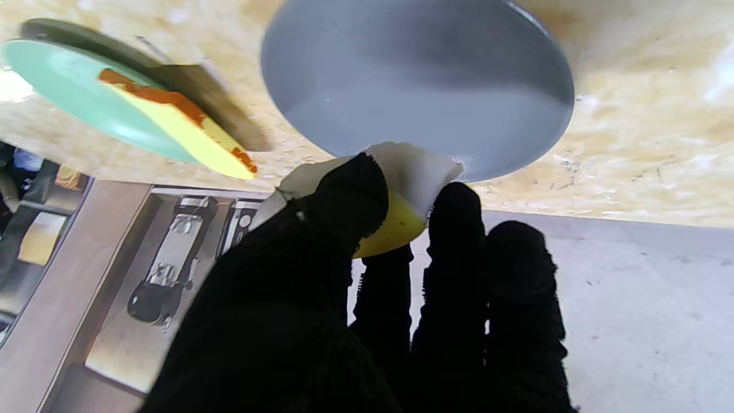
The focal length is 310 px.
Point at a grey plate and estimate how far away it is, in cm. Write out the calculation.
Position in the image: (434, 73)
Edges: (269, 90), (573, 90)
Apparent size = 573 - 269 = 304 px
Physical size ≈ 17.0 cm
Distance = focal length × physical size / apparent size = 310 × 17.0 / 304 = 17.3 cm
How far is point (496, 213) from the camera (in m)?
0.375
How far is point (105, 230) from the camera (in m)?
0.612
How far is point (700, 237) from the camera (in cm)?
31.2
